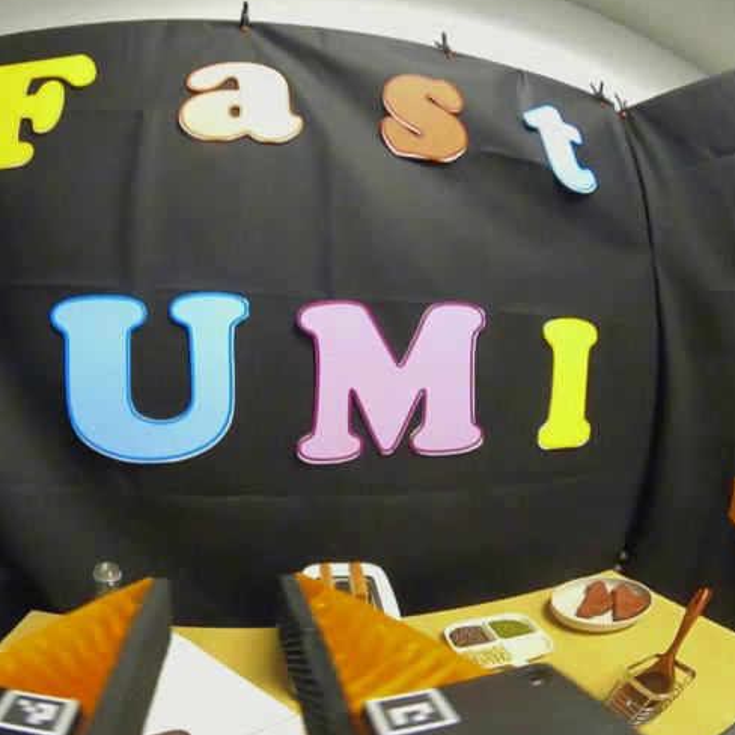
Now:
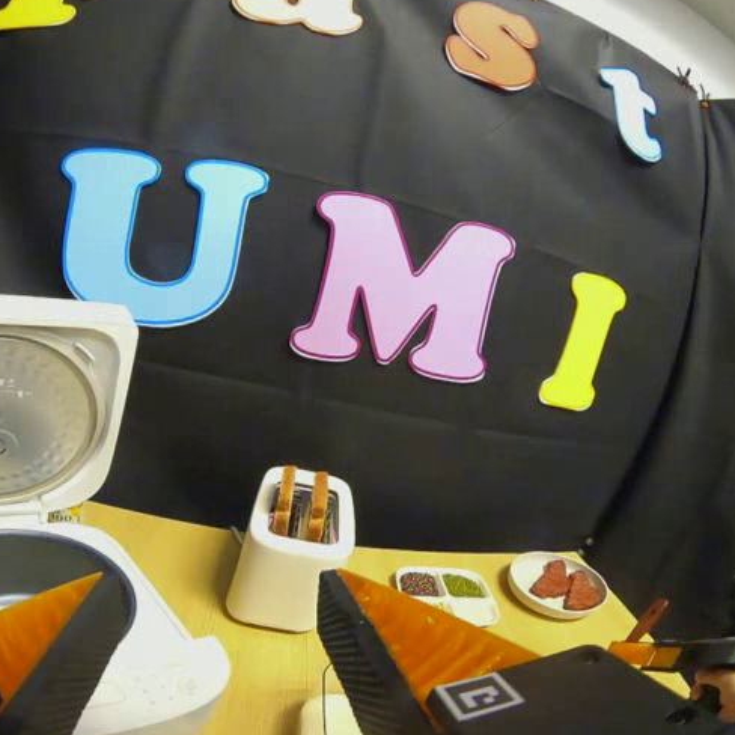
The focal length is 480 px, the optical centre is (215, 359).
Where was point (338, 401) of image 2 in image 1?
[352, 495]
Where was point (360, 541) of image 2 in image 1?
[405, 612]
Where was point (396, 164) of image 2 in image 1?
[361, 263]
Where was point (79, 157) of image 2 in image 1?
[66, 307]
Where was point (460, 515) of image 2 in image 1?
[493, 569]
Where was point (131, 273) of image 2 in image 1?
[137, 415]
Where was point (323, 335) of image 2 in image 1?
[326, 440]
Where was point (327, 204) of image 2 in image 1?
[306, 317]
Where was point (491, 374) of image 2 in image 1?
[489, 437]
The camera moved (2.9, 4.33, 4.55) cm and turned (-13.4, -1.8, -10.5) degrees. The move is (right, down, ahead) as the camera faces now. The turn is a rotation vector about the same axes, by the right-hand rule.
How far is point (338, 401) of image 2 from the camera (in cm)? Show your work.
Same point in image 1: (352, 495)
Lens distortion: too large to triangulate
Depth by eye ≈ 75.3 cm
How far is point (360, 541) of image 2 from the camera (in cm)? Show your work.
Same point in image 1: (405, 612)
Lens distortion: too large to triangulate
Depth by eye ≈ 80.4 cm
